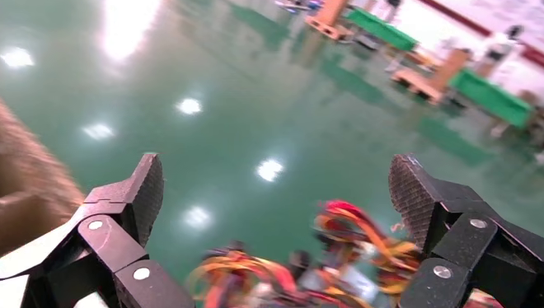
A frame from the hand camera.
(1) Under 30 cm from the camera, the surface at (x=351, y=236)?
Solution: no
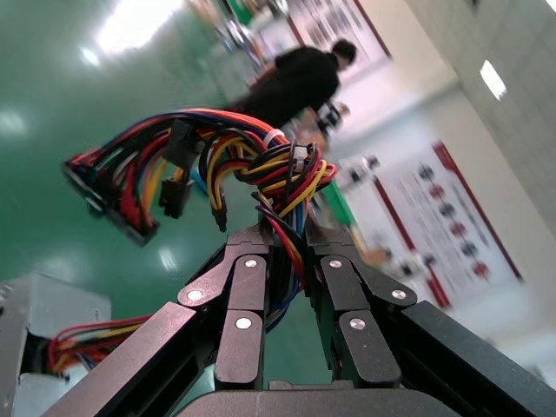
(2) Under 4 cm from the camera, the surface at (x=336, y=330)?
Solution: no
